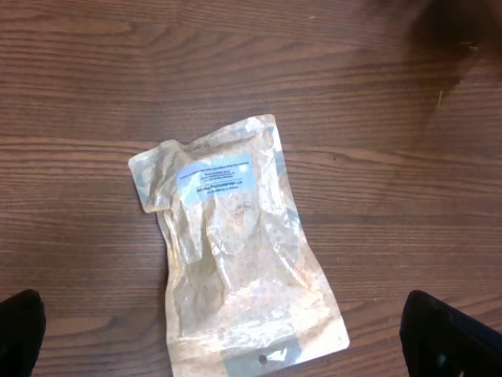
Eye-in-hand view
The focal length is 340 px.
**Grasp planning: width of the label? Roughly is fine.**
33 millimeters or so.

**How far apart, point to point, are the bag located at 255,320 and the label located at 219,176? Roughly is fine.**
Straight line: 131 millimeters.

